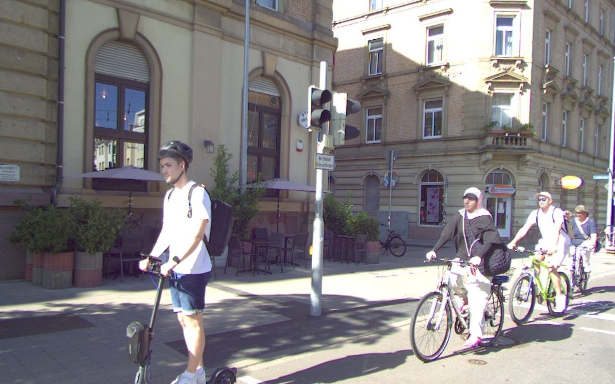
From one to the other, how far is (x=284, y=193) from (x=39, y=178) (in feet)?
21.7

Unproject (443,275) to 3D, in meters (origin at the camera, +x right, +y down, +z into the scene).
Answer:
(1.44, 0.86, 5.30)

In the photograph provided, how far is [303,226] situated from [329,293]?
5687 mm

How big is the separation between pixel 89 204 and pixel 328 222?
25.3 ft

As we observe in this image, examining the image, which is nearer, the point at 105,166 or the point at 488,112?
the point at 105,166

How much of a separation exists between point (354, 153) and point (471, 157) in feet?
22.0

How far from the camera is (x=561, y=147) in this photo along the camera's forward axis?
28637mm

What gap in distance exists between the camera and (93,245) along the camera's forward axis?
8015 mm

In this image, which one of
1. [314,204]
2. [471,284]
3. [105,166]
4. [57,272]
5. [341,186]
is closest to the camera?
[471,284]

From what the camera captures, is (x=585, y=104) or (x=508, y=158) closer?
(x=508, y=158)

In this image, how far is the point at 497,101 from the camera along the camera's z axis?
86.7 feet

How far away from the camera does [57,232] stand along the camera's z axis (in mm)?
7729

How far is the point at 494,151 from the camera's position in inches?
973

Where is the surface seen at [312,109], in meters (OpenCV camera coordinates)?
(0.05, -1.12, 6.94)

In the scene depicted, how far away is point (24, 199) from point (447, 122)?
878 inches

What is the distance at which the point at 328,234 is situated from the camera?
14272 mm

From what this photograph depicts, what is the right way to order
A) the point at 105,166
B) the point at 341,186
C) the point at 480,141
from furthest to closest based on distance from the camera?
the point at 341,186 > the point at 480,141 > the point at 105,166

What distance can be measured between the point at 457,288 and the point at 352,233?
28.3 ft

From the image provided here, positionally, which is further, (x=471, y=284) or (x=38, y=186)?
(x=38, y=186)

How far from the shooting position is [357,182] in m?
29.3

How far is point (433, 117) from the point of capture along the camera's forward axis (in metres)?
27.4

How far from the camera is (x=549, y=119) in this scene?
2791 cm

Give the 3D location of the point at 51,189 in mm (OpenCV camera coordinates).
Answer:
(-5092, -56, 9119)
